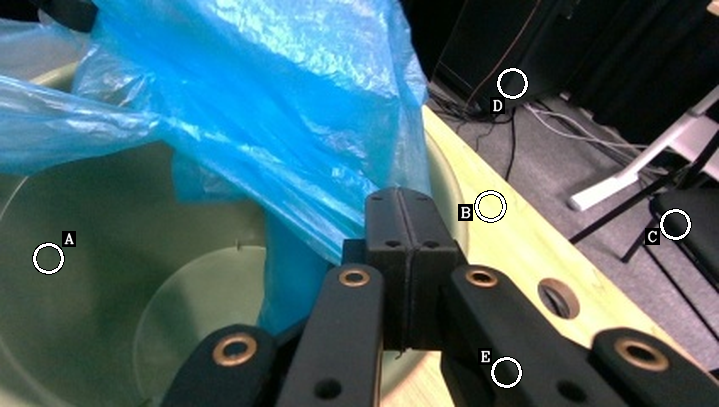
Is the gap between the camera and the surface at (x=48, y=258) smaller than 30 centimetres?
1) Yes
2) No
1
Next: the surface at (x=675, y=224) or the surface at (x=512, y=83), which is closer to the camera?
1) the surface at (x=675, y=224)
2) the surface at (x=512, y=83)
1
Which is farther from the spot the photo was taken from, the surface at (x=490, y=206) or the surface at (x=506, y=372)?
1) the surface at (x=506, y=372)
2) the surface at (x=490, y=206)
2
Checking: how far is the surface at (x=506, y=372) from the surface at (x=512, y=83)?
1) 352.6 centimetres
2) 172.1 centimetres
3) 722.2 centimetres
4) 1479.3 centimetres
2
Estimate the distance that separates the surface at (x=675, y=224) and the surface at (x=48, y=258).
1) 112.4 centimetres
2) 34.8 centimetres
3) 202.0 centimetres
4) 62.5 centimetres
1
